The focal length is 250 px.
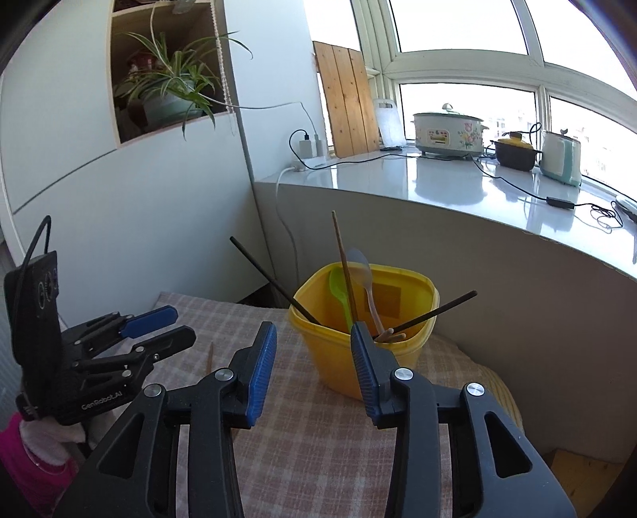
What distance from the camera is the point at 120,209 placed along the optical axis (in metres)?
0.41

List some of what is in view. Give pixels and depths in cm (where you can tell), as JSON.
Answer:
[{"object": "glossy yellow plastic tub", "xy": [398, 359]}, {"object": "checked cloth", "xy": [303, 438], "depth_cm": 24.2}]

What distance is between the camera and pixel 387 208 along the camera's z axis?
368mm

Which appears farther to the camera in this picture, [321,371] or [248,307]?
[248,307]

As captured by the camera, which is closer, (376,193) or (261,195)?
(376,193)

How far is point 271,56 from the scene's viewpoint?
49.5cm

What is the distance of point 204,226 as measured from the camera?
57.1cm

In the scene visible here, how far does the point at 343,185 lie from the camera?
448mm

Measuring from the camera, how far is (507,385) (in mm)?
297

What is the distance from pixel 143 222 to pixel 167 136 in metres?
0.20

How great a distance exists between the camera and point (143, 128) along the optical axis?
1.472 feet

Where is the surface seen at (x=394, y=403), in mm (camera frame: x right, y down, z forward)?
(26, 45, 68)

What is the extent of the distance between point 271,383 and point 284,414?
56 millimetres

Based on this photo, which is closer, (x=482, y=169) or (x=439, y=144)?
(x=482, y=169)

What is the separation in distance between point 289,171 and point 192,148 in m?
0.28

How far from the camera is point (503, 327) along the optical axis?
0.934ft

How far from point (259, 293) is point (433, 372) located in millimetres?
623

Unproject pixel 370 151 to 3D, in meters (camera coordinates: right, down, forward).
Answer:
(0.222, -0.444, 0.867)
